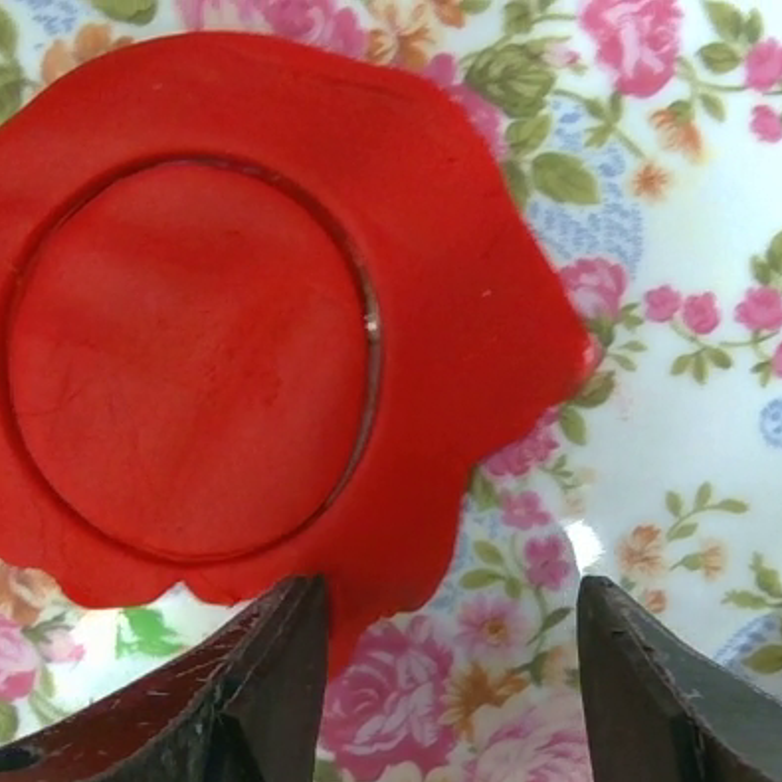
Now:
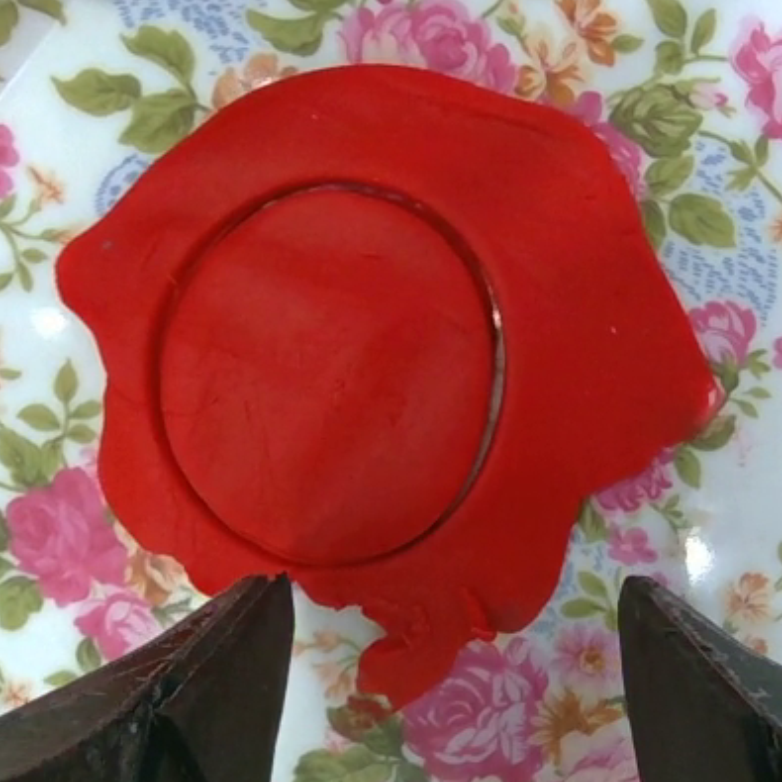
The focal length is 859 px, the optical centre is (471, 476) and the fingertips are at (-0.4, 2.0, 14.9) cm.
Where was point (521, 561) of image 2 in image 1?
[415, 537]
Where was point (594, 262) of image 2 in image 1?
[462, 226]
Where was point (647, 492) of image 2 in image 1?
[534, 455]
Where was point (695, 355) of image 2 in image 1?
[569, 313]
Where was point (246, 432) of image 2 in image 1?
[111, 428]
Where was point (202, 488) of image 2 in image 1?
[68, 492]
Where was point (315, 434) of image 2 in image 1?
[187, 424]
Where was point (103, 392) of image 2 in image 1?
out of view
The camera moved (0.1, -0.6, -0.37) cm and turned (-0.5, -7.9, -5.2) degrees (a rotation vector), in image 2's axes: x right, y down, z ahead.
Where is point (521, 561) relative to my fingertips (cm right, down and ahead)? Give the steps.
In image 1: (415, 537)
Lens distortion: small
Without the rotation = (415, 537) rotated by (0.5, 7.9, 5.2) degrees = (529, 530)
Disparity in y = 530 - 561 = -31 px
Pixels from centre = 530 - 476 = 54 px
Depth = (focal length * move down - pixels from centre * move ahead) / disparity = (859 * (-0.6) - 54 * (-0.37)) / (-31) = (-515.4 - (-19.98)) / (-31) = -495.42 / (-31) = 16.0 cm
Right of the camera = (x - centre x) * depth / focal length = (521 - 471) * 16.0 / 859 = 0.9 cm
Down from the camera = (y - centre y) * depth / focal length = (561 - 476) * 16.0 / 859 = 1.6 cm
Offset = (right, down, depth) - fingertips = (0.9, 1.6, 16.0) - (-0.4, 2.0, 14.9) = (1.3, -0.4, 1.1) cm
Between the fingers? maybe
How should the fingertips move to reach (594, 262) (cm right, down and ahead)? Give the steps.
In image 1: (462, 226)
Lens distortion: small
Without the rotation = (462, 226) rotated by (0.5, 7.9, 5.2) degrees = (604, 221)
Disparity in y = 221 - 262 = -41 px
Pixels from centre = 221 - 476 = -255 px
Depth = (focal length * move down - pixels from centre * move ahead) / disparity = (859 * (-0.6) - (-255) * (-0.37)) / (-41) = (-515.4 - 94.35) / (-41) = -609.75 / (-41) = 14.9 cm
Right of the camera = (x - centre x) * depth / focal length = (594 - 471) * 14.9 / 859 = 2.1 cm
Down from the camera = (y - centre y) * depth / focal length = (262 - 476) * 14.9 / 859 = -3.7 cm
Offset = (right, down, depth) - fingertips = (2.1, -3.7, 14.9) - (-0.4, 2.0, 14.9) = (2.5, -5.7, 0.0) cm
Between the fingers? no
